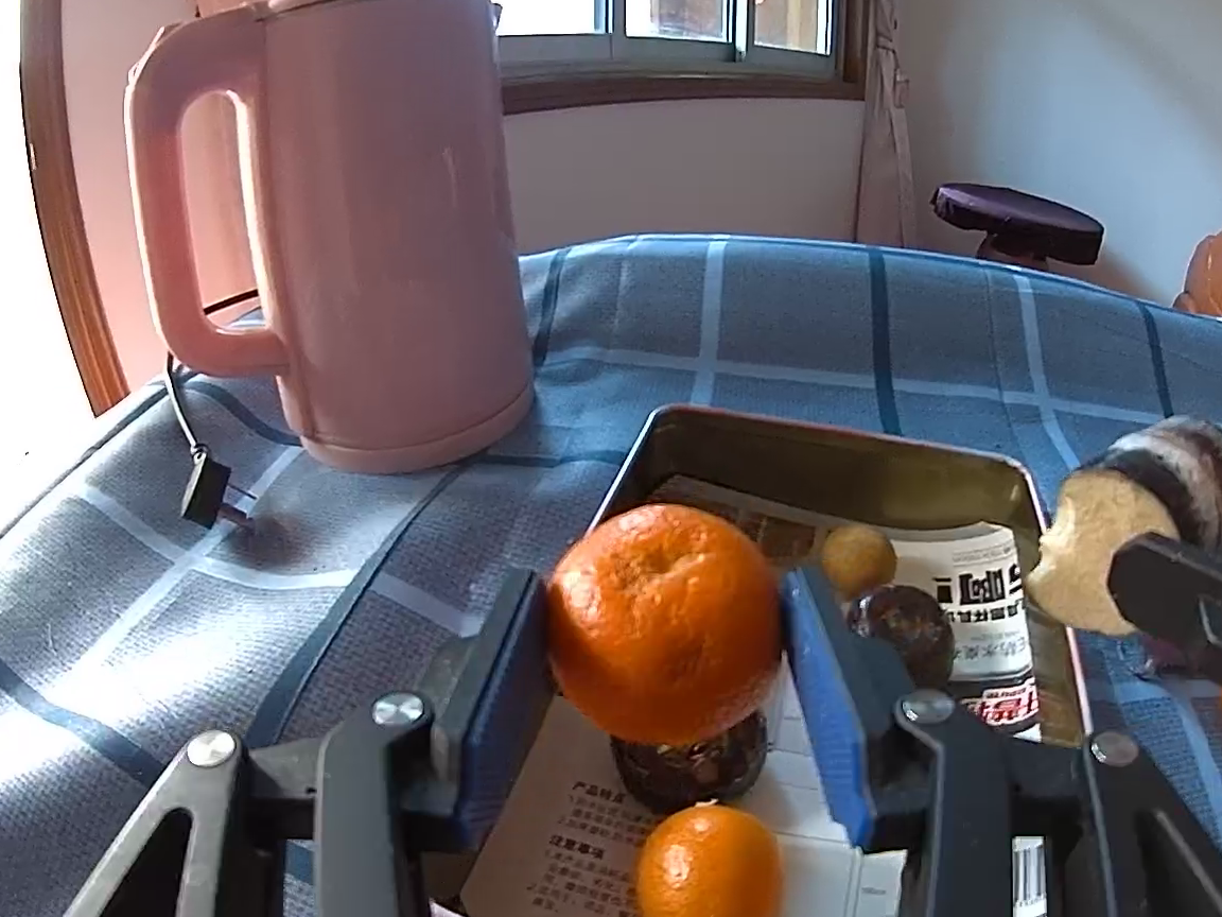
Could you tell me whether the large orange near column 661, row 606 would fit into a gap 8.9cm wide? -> Yes.
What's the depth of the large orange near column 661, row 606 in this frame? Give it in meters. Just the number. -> 0.105
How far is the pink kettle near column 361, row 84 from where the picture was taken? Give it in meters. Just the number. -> 0.213
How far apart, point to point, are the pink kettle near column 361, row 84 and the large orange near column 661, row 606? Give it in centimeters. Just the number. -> 23.1
